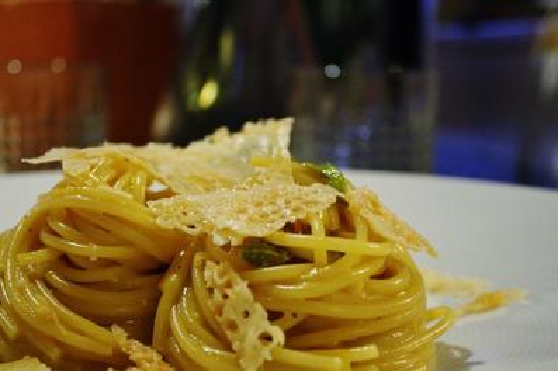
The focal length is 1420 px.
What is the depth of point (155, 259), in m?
0.430
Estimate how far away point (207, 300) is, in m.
0.404
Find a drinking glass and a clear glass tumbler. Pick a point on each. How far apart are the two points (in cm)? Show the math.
Drinking glass: pixel (30, 111), depth ≈ 73.1 cm
Clear glass tumbler: pixel (366, 118), depth ≈ 71.5 cm
Offset across the image ≈ 17.2 cm
Depth offset = 73.1 − 71.5 = 1.6 cm
Total distance = √(offset across the image² + depth offset²) = √(17.2² + 1.6²) = 17.3 cm
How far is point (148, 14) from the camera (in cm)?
91.4
